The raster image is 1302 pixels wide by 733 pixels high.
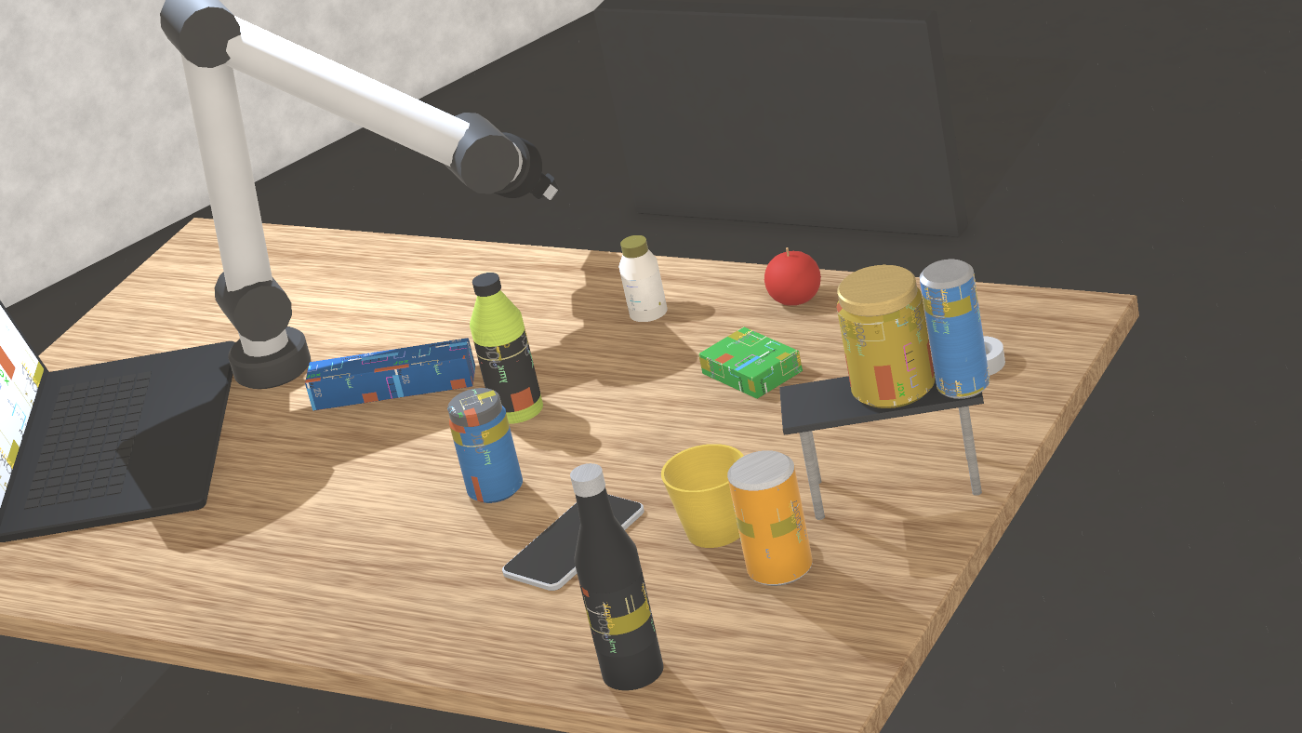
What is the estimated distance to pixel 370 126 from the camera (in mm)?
3266

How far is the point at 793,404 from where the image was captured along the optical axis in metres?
2.953

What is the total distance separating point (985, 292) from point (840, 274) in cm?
18.5

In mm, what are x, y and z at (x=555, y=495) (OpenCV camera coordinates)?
(-101, 137, 3109)

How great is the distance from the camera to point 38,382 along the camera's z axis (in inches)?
137.36

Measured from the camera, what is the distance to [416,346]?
11.021 feet

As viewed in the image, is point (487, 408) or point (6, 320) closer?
point (487, 408)

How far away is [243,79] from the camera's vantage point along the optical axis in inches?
235.81

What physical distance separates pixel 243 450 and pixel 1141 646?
1.507m

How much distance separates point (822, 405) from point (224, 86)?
79.9 cm

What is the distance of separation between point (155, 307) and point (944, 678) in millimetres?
1304

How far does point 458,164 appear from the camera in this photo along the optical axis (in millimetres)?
3260

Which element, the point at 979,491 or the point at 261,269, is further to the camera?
the point at 261,269

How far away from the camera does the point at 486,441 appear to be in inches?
120.99

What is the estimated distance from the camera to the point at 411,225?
578.0cm

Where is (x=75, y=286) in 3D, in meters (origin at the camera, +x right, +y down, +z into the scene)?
(-1.143, -0.160, 5.827)

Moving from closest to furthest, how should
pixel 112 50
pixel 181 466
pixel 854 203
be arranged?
pixel 181 466 < pixel 854 203 < pixel 112 50
